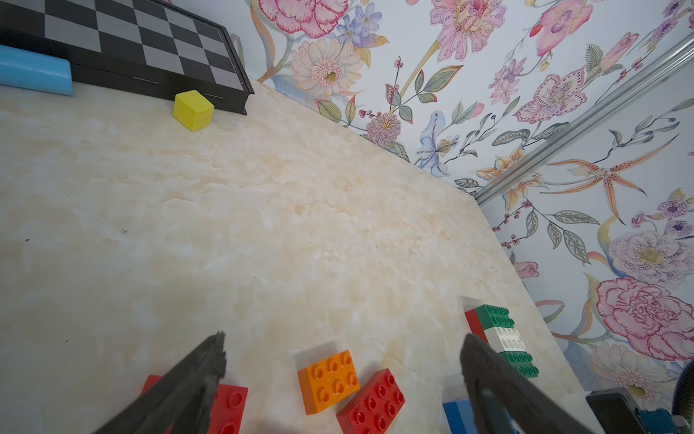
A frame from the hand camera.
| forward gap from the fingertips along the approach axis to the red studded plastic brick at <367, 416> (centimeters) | 5.1 |
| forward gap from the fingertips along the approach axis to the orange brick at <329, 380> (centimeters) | 6.4 |
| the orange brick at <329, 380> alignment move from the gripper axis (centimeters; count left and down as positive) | (+1.3, +12.9) |
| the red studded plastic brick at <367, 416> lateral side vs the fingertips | right |
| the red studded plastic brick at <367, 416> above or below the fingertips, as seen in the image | below |
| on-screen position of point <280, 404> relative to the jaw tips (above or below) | below |
